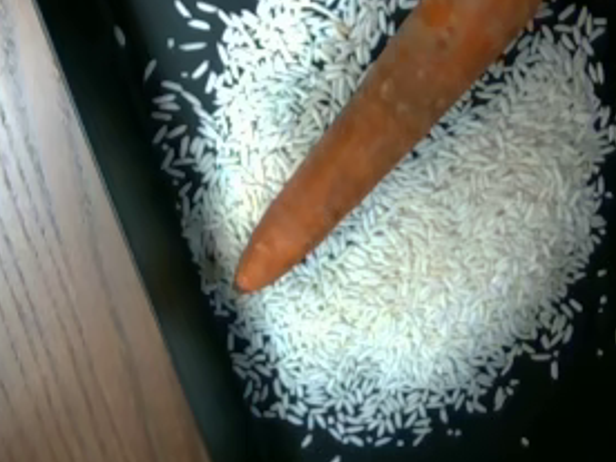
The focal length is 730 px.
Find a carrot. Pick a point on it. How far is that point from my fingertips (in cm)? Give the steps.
Where the fingertips would meet: at (285, 436), depth ≈ 9.5 cm
Carrot: at (474, 12), depth ≈ 19.3 cm
Forward = object depth − fingertip depth = 19.3 − 9.5 = 9.8 cm
Right of the fingertips ≈ 4.9 cm
Down from the fingertips ≈ -7.8 cm
Straight-line distance = √(forward² + right² + down²) = √(9.8² + 4.9² + (-7.8)²) = 13.4 cm
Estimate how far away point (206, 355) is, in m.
0.234
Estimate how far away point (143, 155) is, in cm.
21.8
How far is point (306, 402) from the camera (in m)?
0.246
